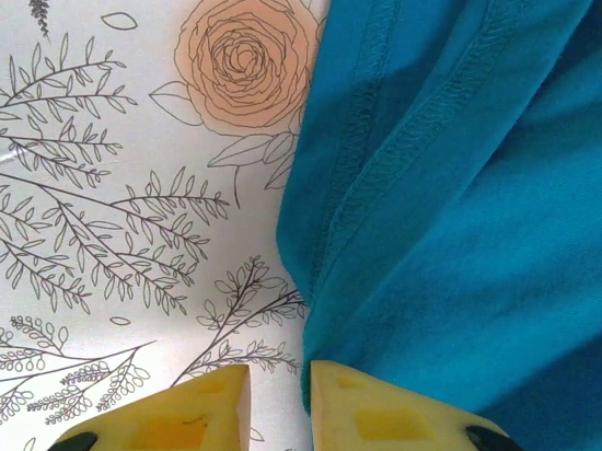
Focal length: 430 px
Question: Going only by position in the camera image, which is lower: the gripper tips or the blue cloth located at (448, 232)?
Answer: the gripper tips

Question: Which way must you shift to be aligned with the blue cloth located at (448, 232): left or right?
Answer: right

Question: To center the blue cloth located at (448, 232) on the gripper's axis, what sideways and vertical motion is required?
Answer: 1.7 inches right, then 0.9 inches up

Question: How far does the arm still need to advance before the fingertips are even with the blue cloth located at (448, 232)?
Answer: ~1.2 inches

